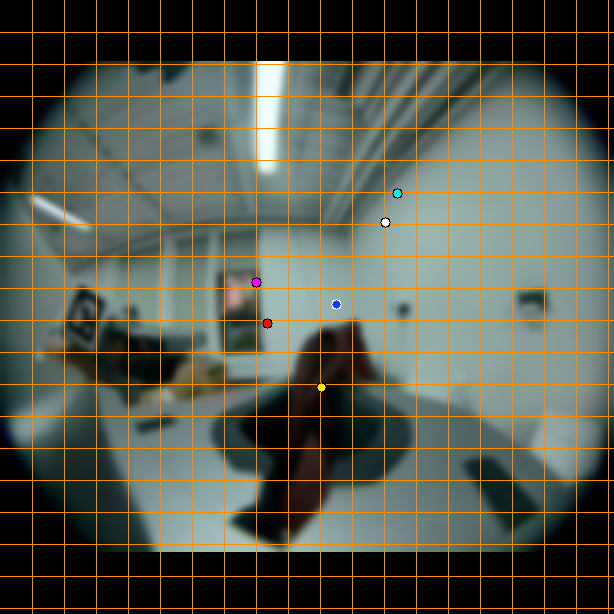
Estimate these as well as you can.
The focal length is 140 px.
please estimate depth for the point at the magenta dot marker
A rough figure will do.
That's 2.4 m.

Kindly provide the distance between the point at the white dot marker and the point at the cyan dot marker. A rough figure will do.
0.4 m

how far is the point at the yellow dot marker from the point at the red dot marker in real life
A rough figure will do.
Roughly 2.3 m.

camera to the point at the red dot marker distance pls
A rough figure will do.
Estimated at 2.2 m.

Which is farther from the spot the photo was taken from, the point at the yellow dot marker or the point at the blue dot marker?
The point at the blue dot marker is the more distant one.

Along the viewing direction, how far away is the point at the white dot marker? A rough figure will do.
Roughly 1.5 m.

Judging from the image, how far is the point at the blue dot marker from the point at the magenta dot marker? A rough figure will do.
Somewhere around 1.5 m.

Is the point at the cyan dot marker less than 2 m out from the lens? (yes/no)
yes

